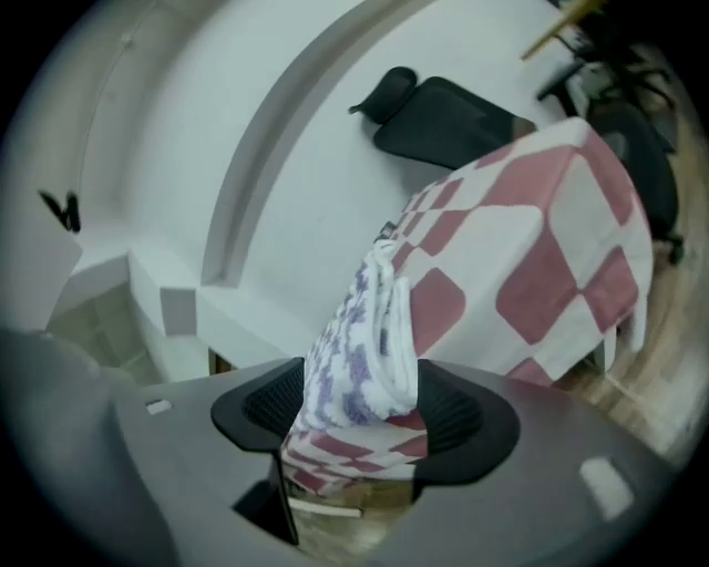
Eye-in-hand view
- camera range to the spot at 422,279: 171mm
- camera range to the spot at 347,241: 721mm
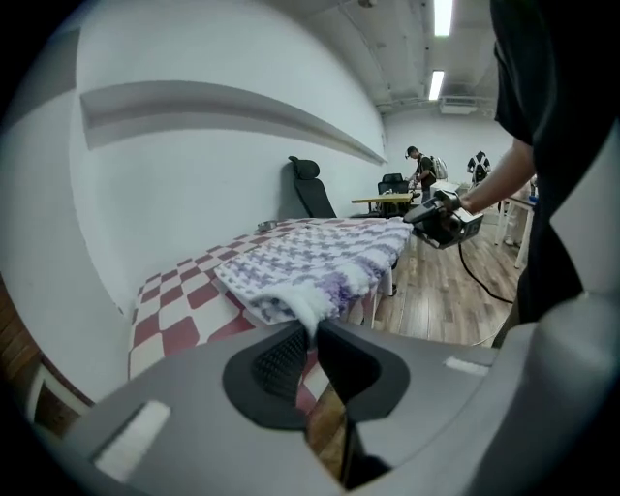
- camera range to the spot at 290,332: 84mm
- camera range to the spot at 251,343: 70mm
